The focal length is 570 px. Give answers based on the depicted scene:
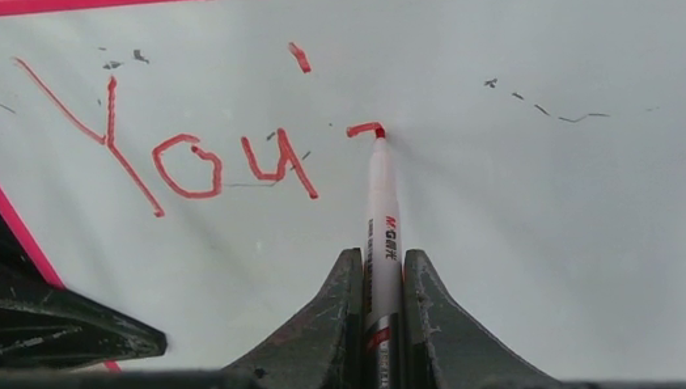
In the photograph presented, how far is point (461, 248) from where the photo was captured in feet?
0.689

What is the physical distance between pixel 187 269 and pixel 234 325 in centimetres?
3.8

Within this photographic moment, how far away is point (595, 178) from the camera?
0.602ft

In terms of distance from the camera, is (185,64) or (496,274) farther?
(496,274)

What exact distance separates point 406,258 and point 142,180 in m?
0.120

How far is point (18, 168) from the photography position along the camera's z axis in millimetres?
213

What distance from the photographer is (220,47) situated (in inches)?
6.79

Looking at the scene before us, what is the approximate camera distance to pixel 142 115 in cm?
19.2

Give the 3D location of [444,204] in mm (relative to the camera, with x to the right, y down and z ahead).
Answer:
(36, 4, 198)

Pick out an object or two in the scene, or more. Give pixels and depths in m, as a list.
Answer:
- red marker (380, 199): 0.154 m

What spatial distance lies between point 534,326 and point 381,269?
0.458 feet

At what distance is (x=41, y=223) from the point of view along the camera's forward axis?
0.751ft

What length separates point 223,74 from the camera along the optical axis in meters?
0.178

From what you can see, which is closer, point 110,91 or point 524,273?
point 110,91

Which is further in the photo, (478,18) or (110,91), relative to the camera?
(110,91)

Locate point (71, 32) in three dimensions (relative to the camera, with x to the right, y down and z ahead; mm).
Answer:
(-80, -48, 176)

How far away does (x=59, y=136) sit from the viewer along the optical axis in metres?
0.202

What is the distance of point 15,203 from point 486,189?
6.87 inches
